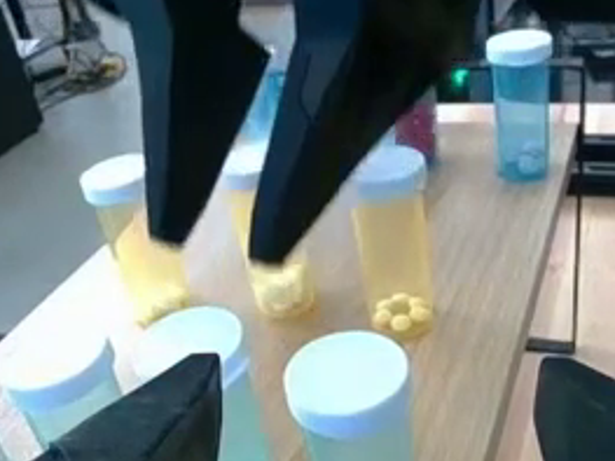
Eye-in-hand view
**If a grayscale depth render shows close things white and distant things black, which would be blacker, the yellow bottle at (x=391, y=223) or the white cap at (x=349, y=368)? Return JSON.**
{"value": "the yellow bottle"}

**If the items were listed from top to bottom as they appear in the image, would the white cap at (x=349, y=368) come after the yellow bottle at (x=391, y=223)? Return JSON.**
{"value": "yes"}

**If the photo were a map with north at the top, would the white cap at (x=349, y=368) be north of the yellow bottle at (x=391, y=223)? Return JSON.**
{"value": "no"}

